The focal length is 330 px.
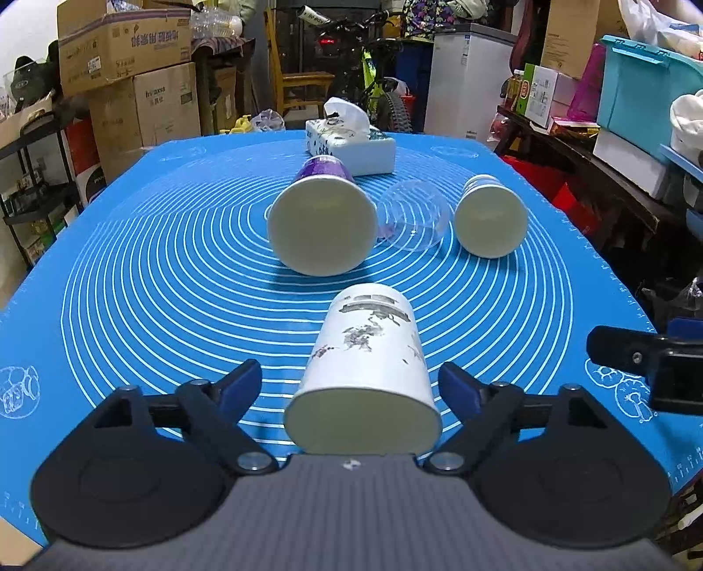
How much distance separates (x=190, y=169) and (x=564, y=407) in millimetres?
512

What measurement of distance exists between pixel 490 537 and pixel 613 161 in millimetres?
925

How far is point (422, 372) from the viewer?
12.5cm

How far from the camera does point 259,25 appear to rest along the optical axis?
146.8cm

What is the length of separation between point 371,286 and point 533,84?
1153mm

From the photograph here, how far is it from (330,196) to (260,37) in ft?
6.780

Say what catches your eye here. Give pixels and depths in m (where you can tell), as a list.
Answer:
- tissue box (352, 147): 0.376 m
- clear plastic cup (413, 218)
- small striped cup (491, 220): 0.265 m
- purple cup (323, 220): 0.228 m

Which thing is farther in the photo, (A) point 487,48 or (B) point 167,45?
(A) point 487,48

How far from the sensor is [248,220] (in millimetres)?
317

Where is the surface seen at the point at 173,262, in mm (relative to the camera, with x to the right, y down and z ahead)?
(-160, -24, 264)

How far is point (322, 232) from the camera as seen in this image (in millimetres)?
233

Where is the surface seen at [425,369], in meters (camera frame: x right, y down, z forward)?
(0.030, 0.033, 0.132)

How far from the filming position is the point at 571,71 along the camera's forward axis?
0.695m

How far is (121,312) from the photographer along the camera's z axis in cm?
21.4

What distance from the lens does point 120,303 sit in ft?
0.723

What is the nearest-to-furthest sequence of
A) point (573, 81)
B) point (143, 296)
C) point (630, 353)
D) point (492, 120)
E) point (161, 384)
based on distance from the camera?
1. point (630, 353)
2. point (161, 384)
3. point (143, 296)
4. point (573, 81)
5. point (492, 120)

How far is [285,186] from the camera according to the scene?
0.381m

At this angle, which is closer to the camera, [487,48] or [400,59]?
[487,48]
